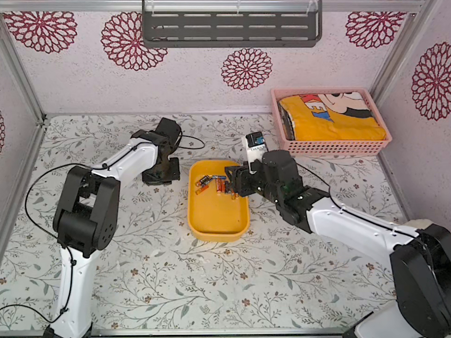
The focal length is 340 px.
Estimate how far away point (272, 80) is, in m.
1.194
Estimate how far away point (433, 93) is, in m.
0.958
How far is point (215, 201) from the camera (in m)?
1.021
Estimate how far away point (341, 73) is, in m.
1.173
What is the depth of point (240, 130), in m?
1.206
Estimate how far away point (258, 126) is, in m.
1.216
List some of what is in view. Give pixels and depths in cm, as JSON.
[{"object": "pink perforated plastic basket", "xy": [309, 121], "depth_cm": 109.1}, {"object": "yellow cartoon towel", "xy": [349, 116], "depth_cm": 114.2}]
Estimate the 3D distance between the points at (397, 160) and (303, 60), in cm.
44.9
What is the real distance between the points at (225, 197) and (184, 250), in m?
0.202
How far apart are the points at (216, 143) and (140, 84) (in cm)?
32.6
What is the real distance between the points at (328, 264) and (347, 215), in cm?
38.7
